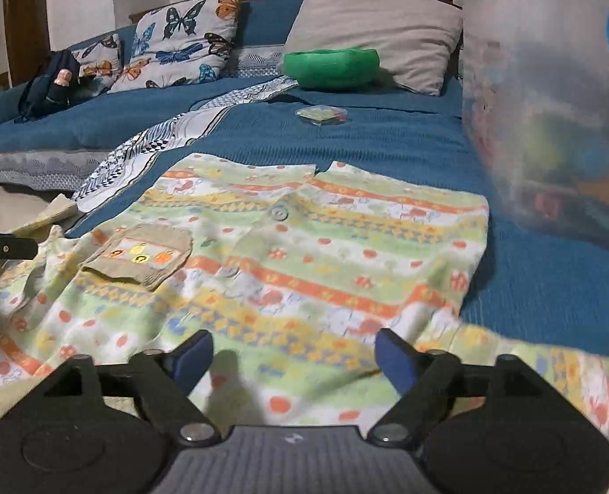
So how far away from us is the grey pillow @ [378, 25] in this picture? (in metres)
The depth is 0.882 metres.
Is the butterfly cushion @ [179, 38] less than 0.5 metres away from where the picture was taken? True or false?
False
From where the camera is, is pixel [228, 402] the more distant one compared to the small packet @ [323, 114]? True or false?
False
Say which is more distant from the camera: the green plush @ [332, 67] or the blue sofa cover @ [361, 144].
The green plush.
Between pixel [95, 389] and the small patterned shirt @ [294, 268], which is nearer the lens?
Pixel [95, 389] is nearer.
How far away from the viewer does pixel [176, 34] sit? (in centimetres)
I'd estimate 116.1 centimetres.
